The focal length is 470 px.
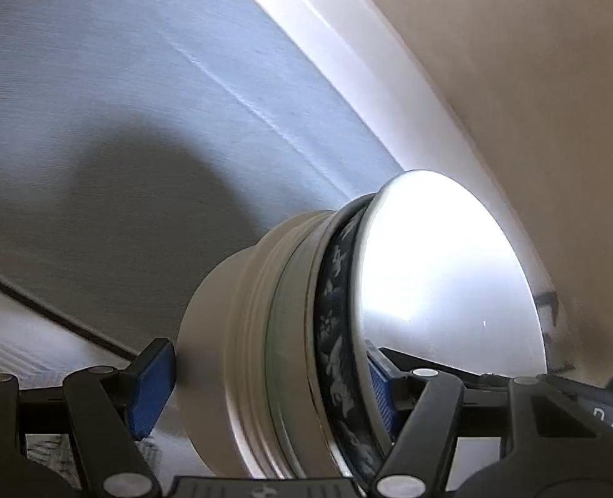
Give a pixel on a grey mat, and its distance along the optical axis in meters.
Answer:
[61, 121], 0.169 meters

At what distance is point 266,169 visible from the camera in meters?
0.271

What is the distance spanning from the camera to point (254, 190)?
258 mm

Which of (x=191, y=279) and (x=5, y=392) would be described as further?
(x=191, y=279)

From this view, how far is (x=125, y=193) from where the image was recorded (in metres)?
0.189

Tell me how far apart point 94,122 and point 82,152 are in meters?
0.017

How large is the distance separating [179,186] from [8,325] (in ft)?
0.346

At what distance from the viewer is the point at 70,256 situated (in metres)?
0.164

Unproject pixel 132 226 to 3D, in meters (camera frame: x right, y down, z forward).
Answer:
(-0.074, -0.010, 0.189)

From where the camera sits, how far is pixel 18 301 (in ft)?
0.470

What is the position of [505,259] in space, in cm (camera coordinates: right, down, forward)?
(9.5, 0.5, 20.9)

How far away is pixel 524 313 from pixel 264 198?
0.501 feet

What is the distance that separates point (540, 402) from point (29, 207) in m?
0.174

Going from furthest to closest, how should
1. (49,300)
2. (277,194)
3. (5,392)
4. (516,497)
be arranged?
(277,194) → (49,300) → (5,392) → (516,497)

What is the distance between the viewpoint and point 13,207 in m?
0.148

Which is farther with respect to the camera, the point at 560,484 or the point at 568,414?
the point at 568,414

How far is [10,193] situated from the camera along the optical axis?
0.484 ft

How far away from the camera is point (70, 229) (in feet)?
0.543
